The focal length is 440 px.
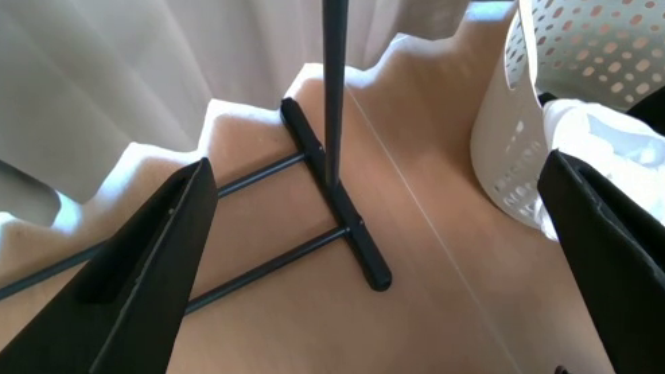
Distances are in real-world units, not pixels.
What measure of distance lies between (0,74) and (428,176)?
0.686 meters

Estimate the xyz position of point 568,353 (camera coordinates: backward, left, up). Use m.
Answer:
(-0.748, -0.409, -0.288)

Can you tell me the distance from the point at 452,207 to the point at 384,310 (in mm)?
237

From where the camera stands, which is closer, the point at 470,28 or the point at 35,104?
the point at 35,104

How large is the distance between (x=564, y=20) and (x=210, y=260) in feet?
2.486

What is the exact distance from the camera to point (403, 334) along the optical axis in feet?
2.498

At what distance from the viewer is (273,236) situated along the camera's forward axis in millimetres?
823

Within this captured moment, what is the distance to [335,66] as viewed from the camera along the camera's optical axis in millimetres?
460

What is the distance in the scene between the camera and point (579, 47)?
0.817 meters

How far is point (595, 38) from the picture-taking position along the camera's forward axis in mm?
792

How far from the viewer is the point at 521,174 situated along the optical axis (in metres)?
0.667

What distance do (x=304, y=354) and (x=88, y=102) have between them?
53.4 cm

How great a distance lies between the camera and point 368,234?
79.4cm

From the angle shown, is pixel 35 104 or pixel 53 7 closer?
pixel 53 7

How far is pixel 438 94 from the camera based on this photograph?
942 millimetres

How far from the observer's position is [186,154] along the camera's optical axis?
0.890 m

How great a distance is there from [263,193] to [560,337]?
597 millimetres

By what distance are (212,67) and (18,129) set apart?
30.4 cm

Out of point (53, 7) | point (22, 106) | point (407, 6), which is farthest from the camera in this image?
point (407, 6)

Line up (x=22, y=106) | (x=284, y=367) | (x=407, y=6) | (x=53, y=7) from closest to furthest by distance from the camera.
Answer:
(x=53, y=7), (x=22, y=106), (x=284, y=367), (x=407, y=6)

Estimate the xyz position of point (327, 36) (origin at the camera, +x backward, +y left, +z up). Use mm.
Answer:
(-417, 4, 142)

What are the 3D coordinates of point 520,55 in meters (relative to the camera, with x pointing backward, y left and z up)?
(-0.662, -0.286, 0.200)
